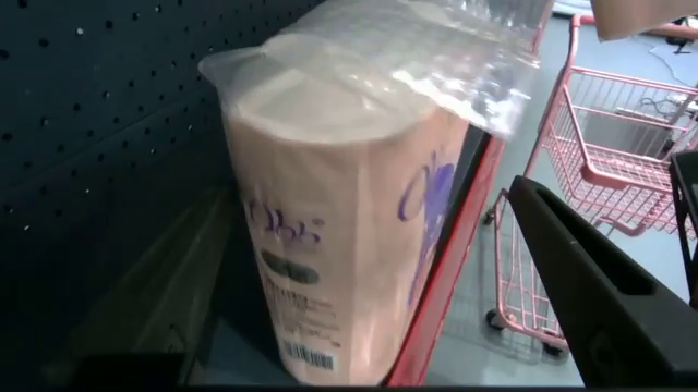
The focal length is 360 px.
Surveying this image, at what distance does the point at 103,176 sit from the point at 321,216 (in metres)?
0.297

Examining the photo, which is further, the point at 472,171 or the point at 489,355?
the point at 489,355

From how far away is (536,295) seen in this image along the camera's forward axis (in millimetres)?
1283

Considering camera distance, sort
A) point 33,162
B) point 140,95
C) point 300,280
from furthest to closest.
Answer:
1. point 140,95
2. point 33,162
3. point 300,280

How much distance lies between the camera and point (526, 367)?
3.656 feet

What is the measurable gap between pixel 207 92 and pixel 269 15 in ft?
0.485

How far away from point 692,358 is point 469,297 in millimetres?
1314

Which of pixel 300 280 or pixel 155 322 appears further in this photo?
pixel 300 280

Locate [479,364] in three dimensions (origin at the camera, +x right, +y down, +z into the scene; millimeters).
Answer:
(416, 511, 1103)

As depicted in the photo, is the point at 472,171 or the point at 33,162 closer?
the point at 33,162

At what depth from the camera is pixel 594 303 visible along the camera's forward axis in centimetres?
7.9

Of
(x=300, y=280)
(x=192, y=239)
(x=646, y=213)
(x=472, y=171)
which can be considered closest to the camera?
(x=192, y=239)

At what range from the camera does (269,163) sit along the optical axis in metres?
0.098

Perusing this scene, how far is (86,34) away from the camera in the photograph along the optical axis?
0.872 feet

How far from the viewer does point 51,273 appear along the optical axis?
0.280m

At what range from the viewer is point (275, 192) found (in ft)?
0.353

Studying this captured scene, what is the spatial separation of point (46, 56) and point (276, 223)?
0.252 metres

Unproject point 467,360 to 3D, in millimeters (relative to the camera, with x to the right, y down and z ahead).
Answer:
(380, 502, 1107)

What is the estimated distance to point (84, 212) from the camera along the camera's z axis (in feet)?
1.032

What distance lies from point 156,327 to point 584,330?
95 mm

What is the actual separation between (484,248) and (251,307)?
1342mm

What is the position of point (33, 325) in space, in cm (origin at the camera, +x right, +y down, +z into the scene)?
(-22.3, 8.8, 25.2)

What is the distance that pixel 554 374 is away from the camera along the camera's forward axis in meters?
1.114
